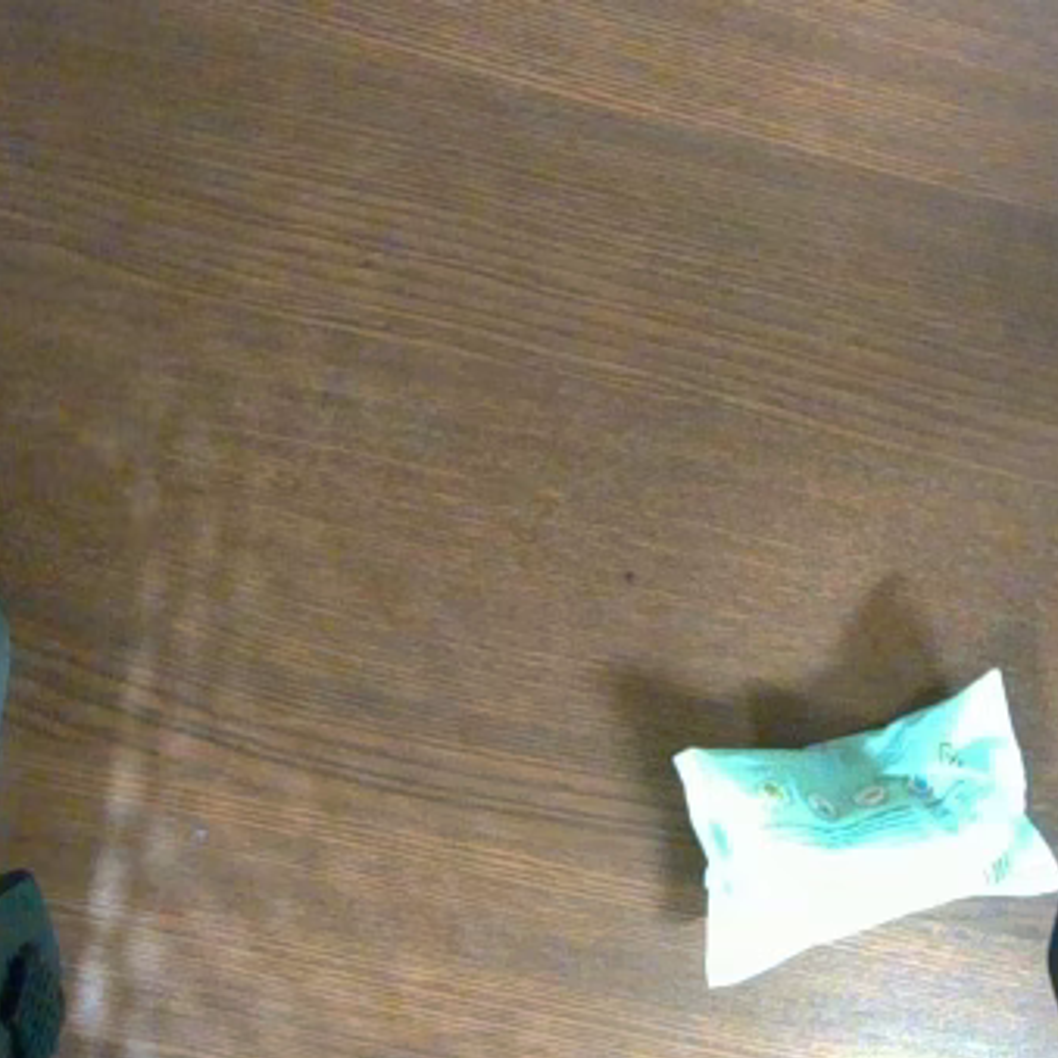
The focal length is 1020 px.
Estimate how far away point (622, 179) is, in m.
0.389
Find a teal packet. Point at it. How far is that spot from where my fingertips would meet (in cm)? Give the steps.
Where the fingertips would meet: pixel (552, 923), depth ≈ 9.5 cm
Teal packet: pixel (866, 828), depth ≈ 34.0 cm
Forward = object depth - fingertip depth = 34.0 - 9.5 = 24.5 cm
Right of the fingertips ≈ 10.3 cm
Down from the fingertips ≈ 5.5 cm
Distance = sqrt(forward^2 + right^2 + down^2) = sqrt(24.5^2 + 10.3^2 + 5.5^2) = 27.1 cm
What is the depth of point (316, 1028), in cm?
36.4
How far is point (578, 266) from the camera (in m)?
0.386
